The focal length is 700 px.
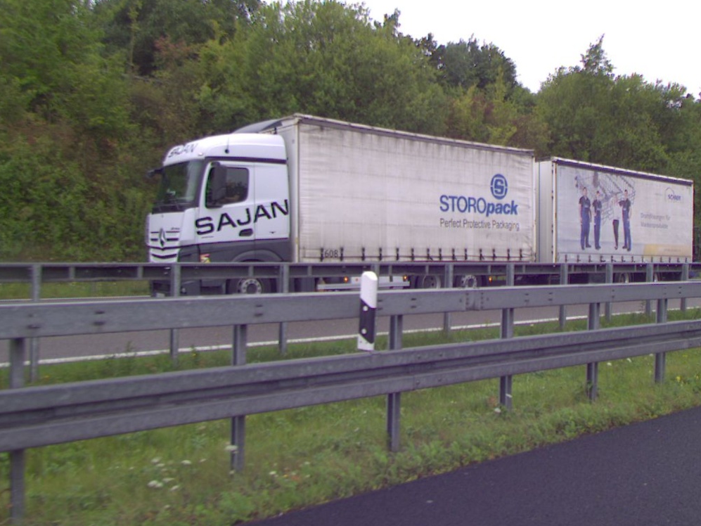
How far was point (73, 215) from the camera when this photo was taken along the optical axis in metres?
26.7

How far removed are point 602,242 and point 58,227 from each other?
18509 millimetres

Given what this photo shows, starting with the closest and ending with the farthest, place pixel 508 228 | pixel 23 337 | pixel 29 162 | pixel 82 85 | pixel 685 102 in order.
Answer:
pixel 23 337, pixel 508 228, pixel 29 162, pixel 82 85, pixel 685 102

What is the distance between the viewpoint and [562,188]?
2015 cm

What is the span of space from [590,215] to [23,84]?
83.2 feet

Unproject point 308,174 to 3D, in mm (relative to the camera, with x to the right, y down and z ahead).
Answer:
(-862, -1842, 15312)

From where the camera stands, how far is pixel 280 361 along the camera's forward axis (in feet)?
27.4

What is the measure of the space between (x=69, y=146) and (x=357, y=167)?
18.6 meters

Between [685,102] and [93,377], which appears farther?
[685,102]

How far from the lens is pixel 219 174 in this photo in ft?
54.2

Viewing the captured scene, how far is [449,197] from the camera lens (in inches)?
694

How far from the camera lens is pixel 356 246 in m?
16.0

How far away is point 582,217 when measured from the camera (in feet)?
68.0

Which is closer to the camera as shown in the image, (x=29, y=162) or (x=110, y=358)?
(x=110, y=358)

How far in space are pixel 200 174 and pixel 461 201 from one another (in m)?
6.41

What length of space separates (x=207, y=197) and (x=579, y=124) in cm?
3765

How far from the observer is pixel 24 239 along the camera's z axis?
25342 millimetres

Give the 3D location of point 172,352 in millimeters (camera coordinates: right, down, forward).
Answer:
(-1923, 949, 8024)

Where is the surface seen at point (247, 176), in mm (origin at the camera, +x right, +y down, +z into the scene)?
(-2073, -1737, 14804)

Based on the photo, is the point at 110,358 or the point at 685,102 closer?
the point at 110,358

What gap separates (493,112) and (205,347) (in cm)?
4068

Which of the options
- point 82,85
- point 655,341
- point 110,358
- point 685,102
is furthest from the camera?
point 685,102

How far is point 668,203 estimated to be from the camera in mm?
23385
